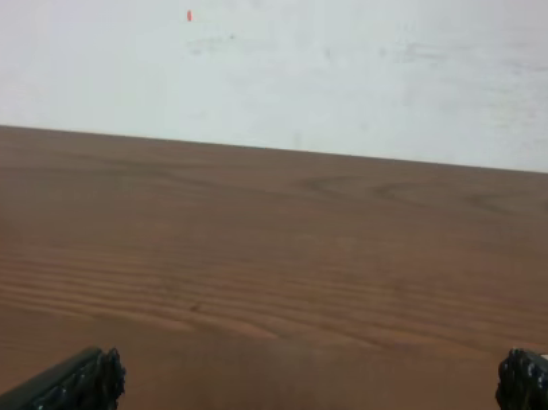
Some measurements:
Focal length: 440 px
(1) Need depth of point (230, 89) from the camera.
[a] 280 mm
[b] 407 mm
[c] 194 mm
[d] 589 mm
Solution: [d]
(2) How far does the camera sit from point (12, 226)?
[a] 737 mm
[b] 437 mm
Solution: [b]
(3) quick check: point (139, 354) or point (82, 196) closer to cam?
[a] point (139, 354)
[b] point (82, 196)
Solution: [a]
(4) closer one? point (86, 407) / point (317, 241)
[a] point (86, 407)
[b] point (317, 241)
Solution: [a]
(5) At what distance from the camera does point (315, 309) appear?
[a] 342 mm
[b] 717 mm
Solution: [a]
